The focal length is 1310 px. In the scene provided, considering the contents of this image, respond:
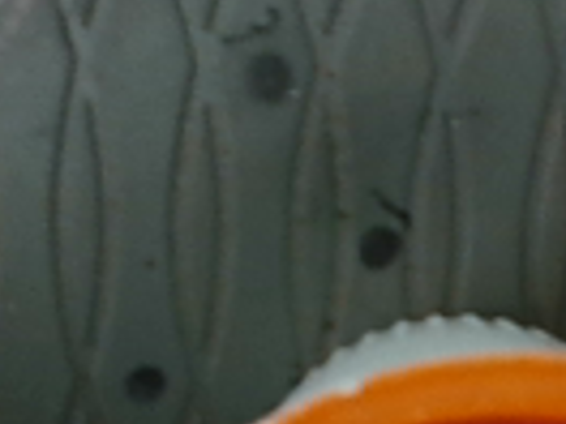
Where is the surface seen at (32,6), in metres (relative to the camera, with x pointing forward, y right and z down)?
(0.109, -0.021, -0.017)

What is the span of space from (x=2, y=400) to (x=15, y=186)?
19 mm

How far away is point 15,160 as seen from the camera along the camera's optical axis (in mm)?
111

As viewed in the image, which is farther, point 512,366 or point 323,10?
point 323,10

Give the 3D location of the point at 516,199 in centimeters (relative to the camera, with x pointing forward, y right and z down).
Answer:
(10.9, 1.9, -0.1)

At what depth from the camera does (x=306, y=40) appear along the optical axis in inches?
4.25

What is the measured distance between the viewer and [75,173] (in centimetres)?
11.1

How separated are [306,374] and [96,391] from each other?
0.060 feet

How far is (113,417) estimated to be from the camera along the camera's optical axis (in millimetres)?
114

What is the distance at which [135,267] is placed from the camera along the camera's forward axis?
0.11 metres

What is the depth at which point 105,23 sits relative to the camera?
109 mm

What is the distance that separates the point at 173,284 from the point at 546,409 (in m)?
0.05

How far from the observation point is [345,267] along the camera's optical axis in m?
0.11

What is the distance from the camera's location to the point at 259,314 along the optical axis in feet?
0.37

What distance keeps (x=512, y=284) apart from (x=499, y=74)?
0.02 metres

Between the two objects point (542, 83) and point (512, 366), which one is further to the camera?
point (542, 83)

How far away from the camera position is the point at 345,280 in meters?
0.11

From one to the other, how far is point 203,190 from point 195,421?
0.02 meters

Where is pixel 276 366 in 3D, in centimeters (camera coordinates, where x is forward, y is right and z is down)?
(11.2, -0.1, 1.3)

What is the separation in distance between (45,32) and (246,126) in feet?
0.06

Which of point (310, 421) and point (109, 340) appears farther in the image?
point (109, 340)
